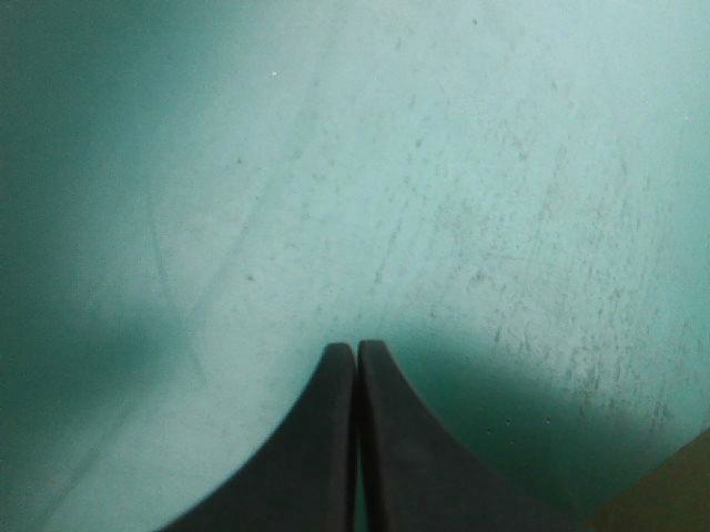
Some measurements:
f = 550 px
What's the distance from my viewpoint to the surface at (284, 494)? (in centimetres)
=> ~7 cm.
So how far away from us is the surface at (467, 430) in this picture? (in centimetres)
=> ~28 cm.
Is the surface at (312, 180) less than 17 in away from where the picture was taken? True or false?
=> True.
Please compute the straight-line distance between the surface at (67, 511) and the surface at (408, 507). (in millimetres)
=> ~184 mm.
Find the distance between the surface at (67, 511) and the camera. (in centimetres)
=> ~20 cm.
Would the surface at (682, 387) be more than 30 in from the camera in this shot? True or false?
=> False.
